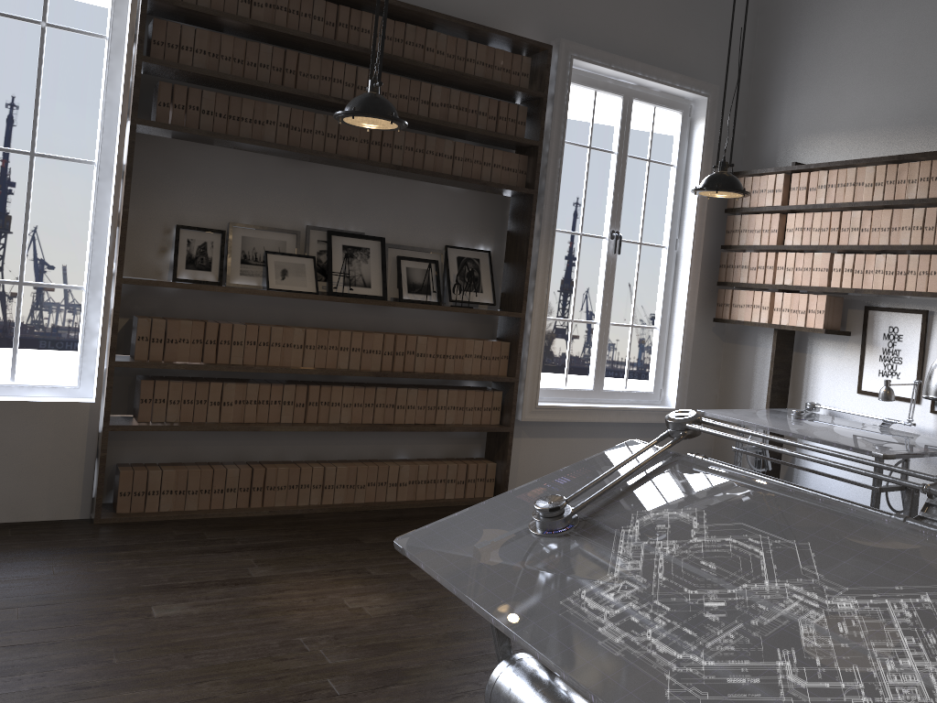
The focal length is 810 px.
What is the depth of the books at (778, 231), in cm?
572.3
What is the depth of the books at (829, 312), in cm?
534.7
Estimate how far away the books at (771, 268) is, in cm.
572.9
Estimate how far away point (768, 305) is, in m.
5.700
